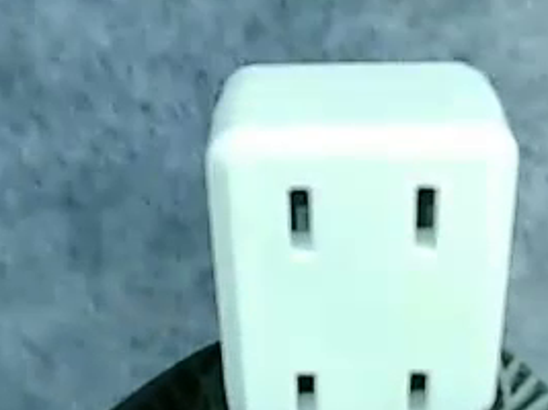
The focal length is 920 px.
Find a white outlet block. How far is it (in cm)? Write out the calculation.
Pixel: (360, 177)
Edges: (218, 289), (505, 289)
Size in pixels = 505 - 218 = 287 px
True size ≈ 3.1 cm
Distance = focal length * true size / size in pixels = 920 * 3.1 / 287 = 9.9 cm
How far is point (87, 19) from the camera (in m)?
0.118
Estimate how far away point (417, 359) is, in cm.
10.3
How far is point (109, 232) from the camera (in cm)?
12.9
